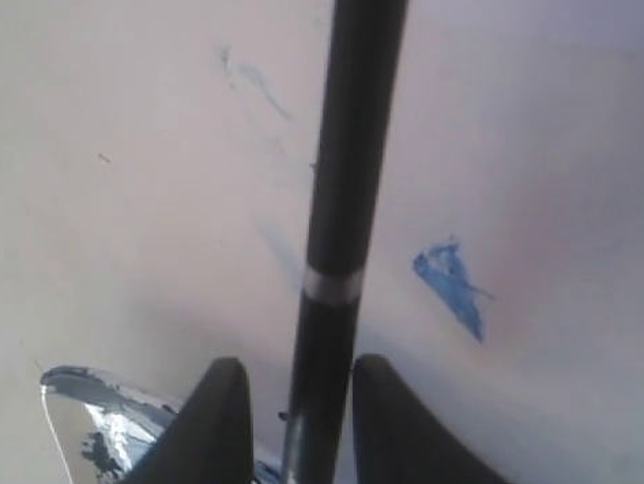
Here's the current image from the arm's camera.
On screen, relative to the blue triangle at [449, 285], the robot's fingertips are lower.
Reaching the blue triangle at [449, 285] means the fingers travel 1.2 in to the right, 0.6 in up and 0.9 in forward.
